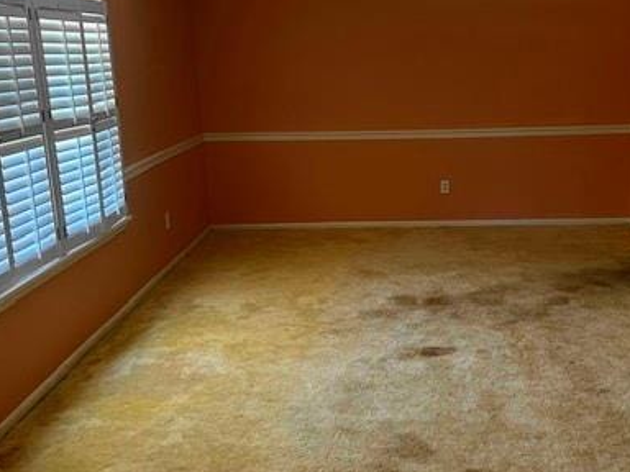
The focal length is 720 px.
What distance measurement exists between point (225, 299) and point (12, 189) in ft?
5.59

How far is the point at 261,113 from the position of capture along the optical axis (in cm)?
597

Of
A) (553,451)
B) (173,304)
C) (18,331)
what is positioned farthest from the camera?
(173,304)

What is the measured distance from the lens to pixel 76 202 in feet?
11.7

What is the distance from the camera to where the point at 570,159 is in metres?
5.80

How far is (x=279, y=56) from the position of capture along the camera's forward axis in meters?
5.84

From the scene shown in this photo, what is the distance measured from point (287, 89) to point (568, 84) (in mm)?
2285

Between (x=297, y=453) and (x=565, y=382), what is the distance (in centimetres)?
125

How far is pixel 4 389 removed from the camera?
9.80 feet

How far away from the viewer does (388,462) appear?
8.45ft

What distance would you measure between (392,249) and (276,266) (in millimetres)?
912

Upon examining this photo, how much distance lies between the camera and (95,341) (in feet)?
12.6

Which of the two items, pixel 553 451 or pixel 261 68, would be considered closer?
pixel 553 451

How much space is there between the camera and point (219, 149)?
609 cm

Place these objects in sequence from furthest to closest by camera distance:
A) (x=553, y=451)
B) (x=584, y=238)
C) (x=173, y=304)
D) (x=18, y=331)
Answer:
(x=584, y=238)
(x=173, y=304)
(x=18, y=331)
(x=553, y=451)

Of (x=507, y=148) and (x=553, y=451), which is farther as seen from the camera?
(x=507, y=148)

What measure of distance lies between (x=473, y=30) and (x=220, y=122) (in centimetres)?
218

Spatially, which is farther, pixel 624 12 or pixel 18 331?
pixel 624 12

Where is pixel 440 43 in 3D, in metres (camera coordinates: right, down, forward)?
(1.01, -1.55, 5.69)

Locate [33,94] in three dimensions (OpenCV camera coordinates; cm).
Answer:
(-119, -60, 319)

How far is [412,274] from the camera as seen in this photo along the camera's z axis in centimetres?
479

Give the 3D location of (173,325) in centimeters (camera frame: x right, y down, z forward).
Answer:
(-77, 49, 405)

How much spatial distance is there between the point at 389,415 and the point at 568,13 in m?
4.00
